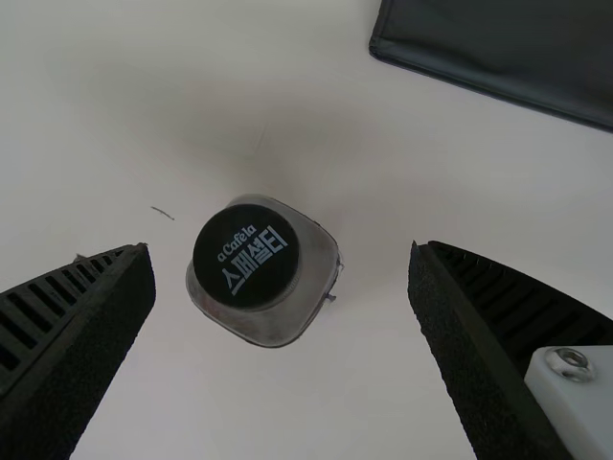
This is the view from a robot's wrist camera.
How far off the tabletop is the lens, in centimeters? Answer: 29.6 cm
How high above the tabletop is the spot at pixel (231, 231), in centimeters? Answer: 16.2 cm
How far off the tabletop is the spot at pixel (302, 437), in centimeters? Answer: 0.0 cm
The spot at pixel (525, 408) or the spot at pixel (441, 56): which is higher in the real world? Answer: The spot at pixel (525, 408)
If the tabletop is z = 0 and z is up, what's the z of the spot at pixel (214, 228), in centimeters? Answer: 16.2 cm
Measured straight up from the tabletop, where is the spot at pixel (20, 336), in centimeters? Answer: 21.9 cm
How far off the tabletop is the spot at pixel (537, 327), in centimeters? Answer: 21.9 cm
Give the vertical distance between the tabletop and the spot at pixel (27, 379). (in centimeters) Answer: 22.9 cm
